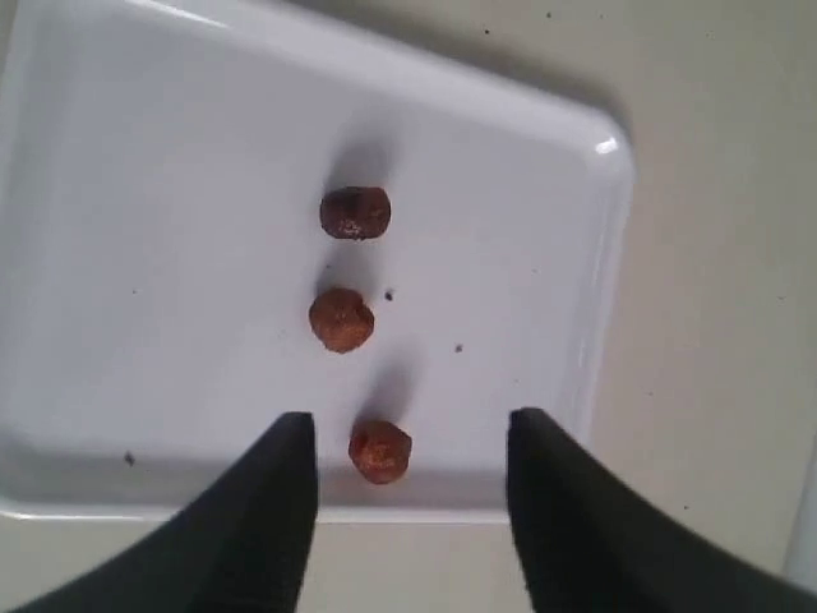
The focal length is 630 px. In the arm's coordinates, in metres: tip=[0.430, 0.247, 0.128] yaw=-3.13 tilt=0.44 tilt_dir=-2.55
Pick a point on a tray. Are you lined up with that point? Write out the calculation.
Tray: at (176, 134)
Where the gripper would land: (274, 322)
Gap right in the image ≈ -0.034 m
Gap up in the image ≈ 0.071 m
Image right, in the arm's axes = (cos(yaw), sin(yaw)) = (cos(-3.13), sin(-3.13)) = (-1.000, -0.012)
Image up, in the arm's axes = (-sin(yaw), cos(yaw)) = (0.012, -1.000)
Move = gap right * image right + gap up * image up = -0.034 * (-1.000, -0.012) + 0.071 * (0.012, -1.000) = (0.035, -0.071) m
Goal = tip + move = (0.430, 0.247) + (0.035, -0.071) = (0.465, 0.176) m
Distance to move = sqrt(0.035^2 + (-0.071)^2) = 0.079 m
Lined up (within 0.02 m)? 0.079 >= 0.02, so no
